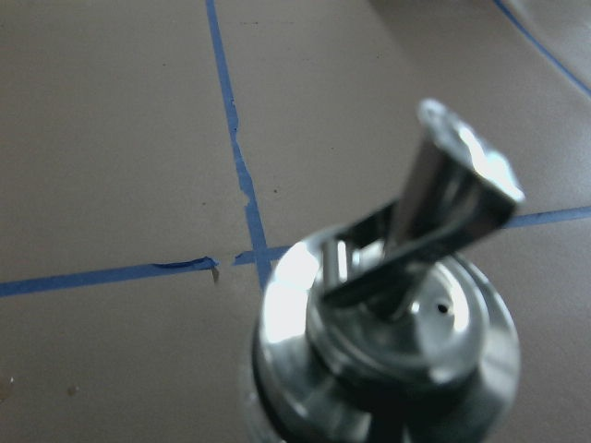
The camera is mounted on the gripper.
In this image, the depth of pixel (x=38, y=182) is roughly 310 millimetres.
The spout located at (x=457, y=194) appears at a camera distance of 121 millimetres.
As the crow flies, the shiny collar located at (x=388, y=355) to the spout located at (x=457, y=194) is 55 millimetres.
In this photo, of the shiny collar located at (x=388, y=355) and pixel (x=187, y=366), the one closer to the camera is the shiny collar located at (x=388, y=355).
